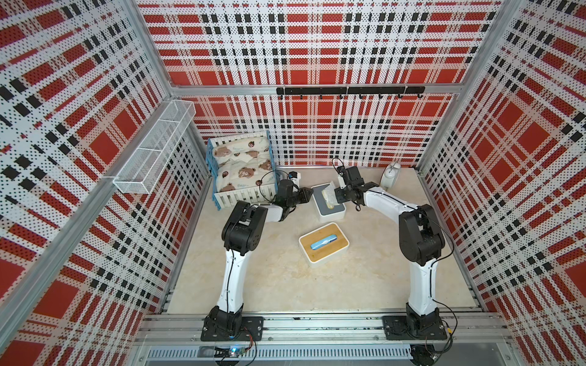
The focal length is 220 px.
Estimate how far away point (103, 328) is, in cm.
62.2
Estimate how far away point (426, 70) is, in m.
0.879
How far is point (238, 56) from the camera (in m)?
0.831
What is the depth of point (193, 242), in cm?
96.2
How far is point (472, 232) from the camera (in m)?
0.898
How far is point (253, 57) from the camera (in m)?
0.834
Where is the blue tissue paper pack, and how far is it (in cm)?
(317, 244), 89.7 cm
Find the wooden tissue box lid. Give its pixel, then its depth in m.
(317, 244), 0.898 m
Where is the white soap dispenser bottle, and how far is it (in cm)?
(390, 175), 105.2 cm
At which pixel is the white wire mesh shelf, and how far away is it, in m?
(140, 176), 0.695 m
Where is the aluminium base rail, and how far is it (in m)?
(289, 339), 0.743 m
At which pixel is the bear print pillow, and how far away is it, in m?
(246, 163), 1.145 m
